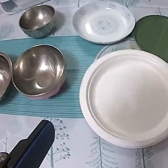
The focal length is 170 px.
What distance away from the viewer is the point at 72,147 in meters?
0.324

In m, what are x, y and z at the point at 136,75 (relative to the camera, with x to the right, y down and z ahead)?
(0.123, -0.020, 0.379)

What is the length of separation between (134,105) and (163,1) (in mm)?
421

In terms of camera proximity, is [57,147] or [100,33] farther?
[100,33]

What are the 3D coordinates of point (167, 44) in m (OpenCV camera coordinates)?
(0.226, -0.109, 0.408)

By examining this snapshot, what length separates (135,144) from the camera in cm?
29.6

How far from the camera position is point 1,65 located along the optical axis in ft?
1.334

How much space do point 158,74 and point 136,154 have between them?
0.196 meters

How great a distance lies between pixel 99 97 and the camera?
14.40 inches

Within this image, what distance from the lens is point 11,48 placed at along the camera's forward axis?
1.525 ft

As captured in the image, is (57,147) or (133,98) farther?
(133,98)

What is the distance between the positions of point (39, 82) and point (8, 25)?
29.5cm

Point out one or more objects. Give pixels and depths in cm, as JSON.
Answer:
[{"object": "patterned plate", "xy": [107, 51], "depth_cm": 42.4}, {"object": "white plate", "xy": [132, 99], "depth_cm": 35.5}]

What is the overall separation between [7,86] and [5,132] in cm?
10.7

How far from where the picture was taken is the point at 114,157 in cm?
30.5

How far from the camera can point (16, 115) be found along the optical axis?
368 mm

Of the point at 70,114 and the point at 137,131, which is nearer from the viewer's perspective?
the point at 137,131

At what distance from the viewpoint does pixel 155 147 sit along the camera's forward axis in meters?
0.301
